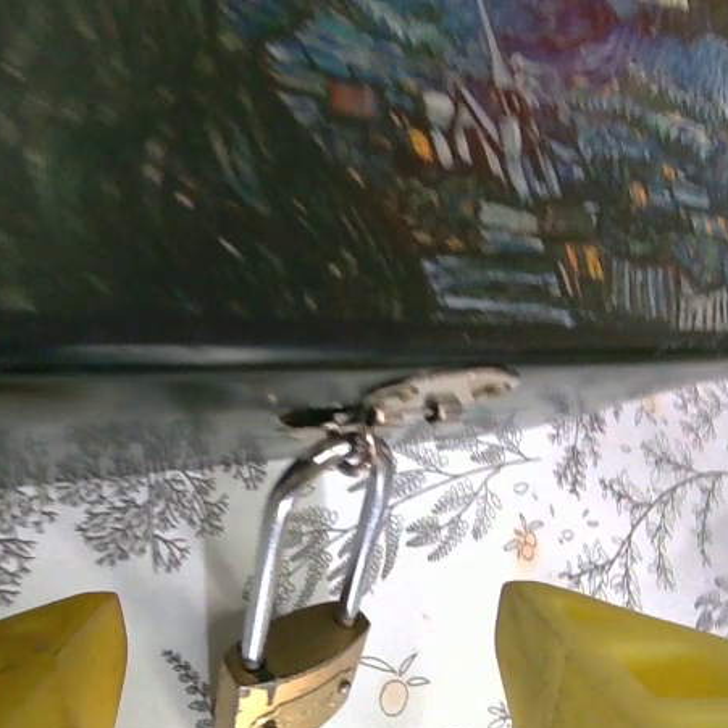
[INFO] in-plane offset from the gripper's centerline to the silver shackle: right: 0.2 inches, up: 0.9 inches
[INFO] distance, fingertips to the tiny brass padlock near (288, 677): 1.0 inches
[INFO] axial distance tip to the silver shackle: 0.4 inches
